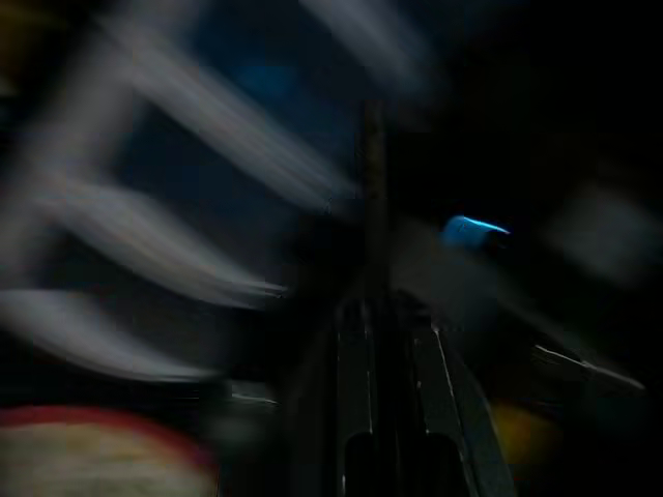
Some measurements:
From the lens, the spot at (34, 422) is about 0.260m away.
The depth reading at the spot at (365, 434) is 0.067m.
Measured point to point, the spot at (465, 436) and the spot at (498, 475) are 0.007m apart.
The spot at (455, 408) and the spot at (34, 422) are 0.293m apart.
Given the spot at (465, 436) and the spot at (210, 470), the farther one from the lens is the spot at (210, 470).
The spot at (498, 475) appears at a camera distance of 0.063m.
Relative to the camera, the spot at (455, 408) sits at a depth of 0.069m.
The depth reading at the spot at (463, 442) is 0.065m.
